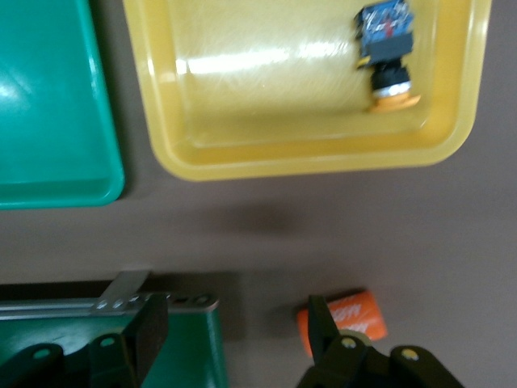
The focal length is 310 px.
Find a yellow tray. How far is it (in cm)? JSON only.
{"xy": [255, 90], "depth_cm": 27.3}
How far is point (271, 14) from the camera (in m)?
0.254
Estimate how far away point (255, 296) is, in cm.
34.3
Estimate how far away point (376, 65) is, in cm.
24.8
